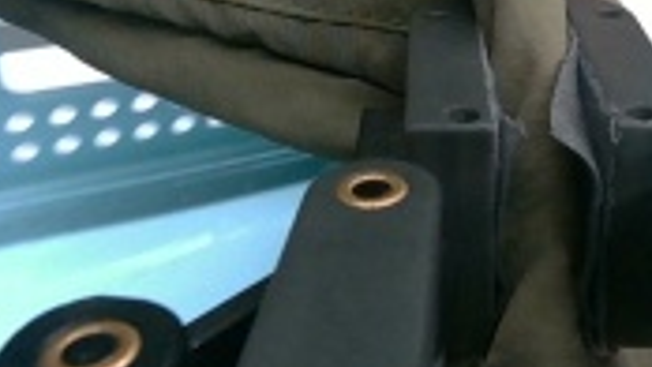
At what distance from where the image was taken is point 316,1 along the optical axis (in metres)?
0.122

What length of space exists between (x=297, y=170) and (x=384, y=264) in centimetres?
31.3

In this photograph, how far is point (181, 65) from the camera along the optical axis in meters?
0.135

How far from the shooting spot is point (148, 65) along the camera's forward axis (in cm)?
13.6

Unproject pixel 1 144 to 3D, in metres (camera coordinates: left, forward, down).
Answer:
(0.122, 0.336, -0.016)

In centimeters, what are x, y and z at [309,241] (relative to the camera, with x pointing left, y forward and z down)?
(0.1, 7.0, 0.5)

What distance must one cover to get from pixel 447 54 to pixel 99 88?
10.09 inches

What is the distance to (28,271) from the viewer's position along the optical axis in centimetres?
33.9

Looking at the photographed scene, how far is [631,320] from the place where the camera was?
3.31 inches

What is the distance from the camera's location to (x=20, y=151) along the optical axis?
342 millimetres

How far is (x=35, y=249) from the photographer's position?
0.344 m

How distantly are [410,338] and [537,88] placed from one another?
1.65 inches

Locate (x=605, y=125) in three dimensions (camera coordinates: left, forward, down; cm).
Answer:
(-2.9, 8.0, -0.6)

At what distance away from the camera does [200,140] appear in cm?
36.4

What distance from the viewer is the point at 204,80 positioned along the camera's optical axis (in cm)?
13.4
